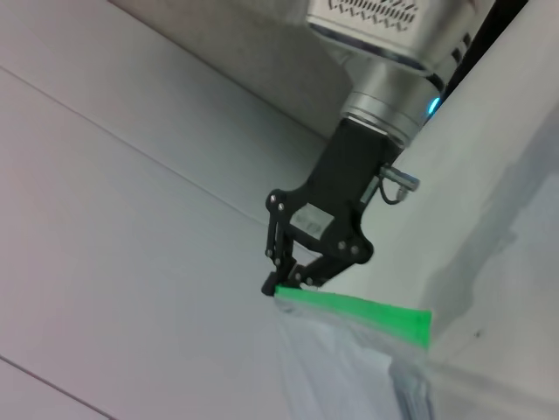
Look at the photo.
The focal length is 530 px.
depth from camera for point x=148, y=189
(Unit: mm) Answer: It's 773 millimeters away.
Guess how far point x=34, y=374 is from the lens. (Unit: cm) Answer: Point x=34, y=374 sits about 54.3 centimeters away.
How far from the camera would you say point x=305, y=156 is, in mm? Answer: 1047 millimeters, roughly.
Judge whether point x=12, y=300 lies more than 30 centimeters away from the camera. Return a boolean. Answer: True
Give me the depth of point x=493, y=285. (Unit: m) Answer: I'd say 0.372 meters.
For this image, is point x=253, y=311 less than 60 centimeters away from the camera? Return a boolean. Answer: False
